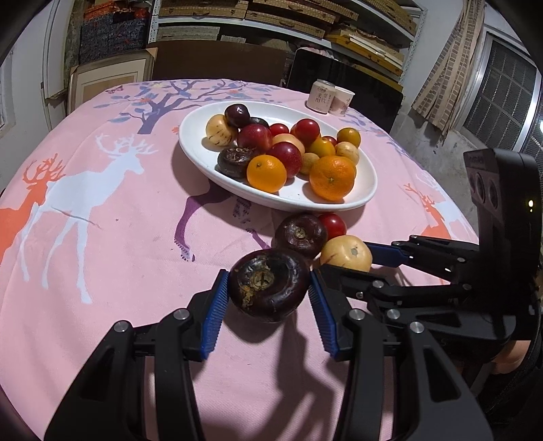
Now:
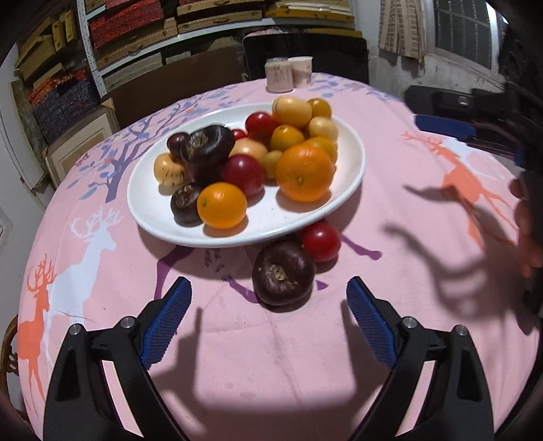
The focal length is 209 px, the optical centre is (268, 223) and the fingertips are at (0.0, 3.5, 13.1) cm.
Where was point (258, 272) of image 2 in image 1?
[283, 229]
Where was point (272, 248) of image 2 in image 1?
[298, 216]
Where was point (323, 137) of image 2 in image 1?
[349, 159]
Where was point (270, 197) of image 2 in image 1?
[298, 186]
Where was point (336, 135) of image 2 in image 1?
[356, 162]
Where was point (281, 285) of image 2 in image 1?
[300, 241]
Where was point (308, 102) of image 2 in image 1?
[344, 129]
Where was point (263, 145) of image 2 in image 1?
[303, 145]
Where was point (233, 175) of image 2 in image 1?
[281, 156]
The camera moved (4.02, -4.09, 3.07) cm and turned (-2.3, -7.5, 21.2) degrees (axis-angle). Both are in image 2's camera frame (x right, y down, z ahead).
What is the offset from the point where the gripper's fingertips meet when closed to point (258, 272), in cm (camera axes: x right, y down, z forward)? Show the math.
Same point in image 1: (283, 229)
Lens distortion: small
Corrected for the turn = (283, 229) rotated by (2.3, 7.5, -21.2) degrees = (310, 210)
Shift in y = 210 - 272 = -62 px
Pixels from centre = 210 - 223 = -13 px
Depth = (focal length · move down - pixels from centre · move ahead) / shift = (209 · (-4.09) - (-13) · 3.07) / (-62) = (-854.81 - (-39.91)) / (-62) = -814.9 / (-62) = 13.1 cm
Right of the camera = (x - centre x) · depth / focal length = (258 - 268) · 13.1 / 209 = -0.6 cm
Down from the camera = (y - centre y) · depth / focal length = (272 - 223) · 13.1 / 209 = 3.1 cm
From the fingertips = (right, down, depth) - fingertips = (-0.6, 3.1, 13.1) - (0.0, 3.5, 13.1) = (-0.6, -0.4, 0.0) cm
Between the fingers? yes
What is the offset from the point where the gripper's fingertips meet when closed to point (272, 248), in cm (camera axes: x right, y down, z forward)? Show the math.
Same point in image 1: (298, 216)
Lens distortion: small
Corrected for the turn = (298, 216) rotated by (2.3, 7.5, -21.2) degrees = (320, 192)
Shift in y = 192 - 248 = -56 px
Pixels from centre = 192 - 223 = -31 px
Depth = (focal length · move down - pixels from centre · move ahead) / shift = (209 · (-4.09) - (-31) · 3.07) / (-56) = (-854.81 - (-95.17)) / (-56) = -759.64 / (-56) = 13.6 cm
Right of the camera = (x - centre x) · depth / focal length = (272 - 268) · 13.6 / 209 = 0.3 cm
Down from the camera = (y - centre y) · depth / focal length = (248 - 223) · 13.6 / 209 = 1.6 cm
From the fingertips = (right, down, depth) - fingertips = (0.3, 1.6, 13.6) - (0.0, 3.5, 13.1) = (0.3, -1.9, 0.5) cm
Between the fingers? maybe
